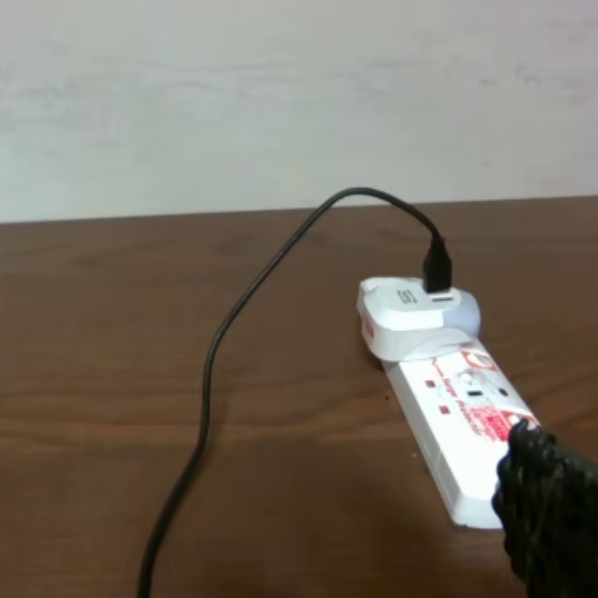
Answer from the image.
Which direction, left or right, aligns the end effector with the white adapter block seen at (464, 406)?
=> right
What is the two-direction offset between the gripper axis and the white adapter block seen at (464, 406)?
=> right: 0.132 m; down: 0.108 m
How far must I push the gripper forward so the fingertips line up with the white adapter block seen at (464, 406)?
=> about 0.175 m
